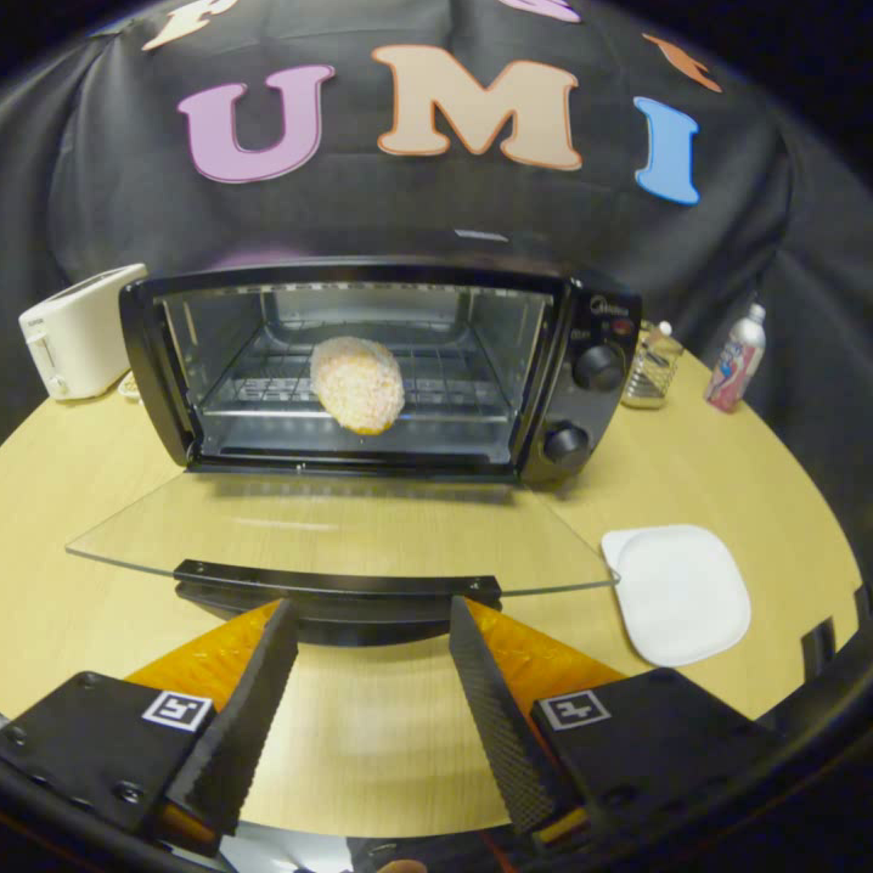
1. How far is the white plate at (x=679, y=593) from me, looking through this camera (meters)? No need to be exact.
It's about 0.22 meters away.
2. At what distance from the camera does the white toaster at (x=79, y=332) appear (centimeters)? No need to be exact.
Looks like 36 centimeters.
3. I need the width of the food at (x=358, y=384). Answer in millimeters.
Something like 60 millimeters.
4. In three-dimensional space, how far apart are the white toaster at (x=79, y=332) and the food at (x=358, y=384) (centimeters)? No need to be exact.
About 40 centimeters apart.
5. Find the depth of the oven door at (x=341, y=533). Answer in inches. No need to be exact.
I'd say 11 inches.
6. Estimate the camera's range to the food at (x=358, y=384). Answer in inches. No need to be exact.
Looks like 10 inches.
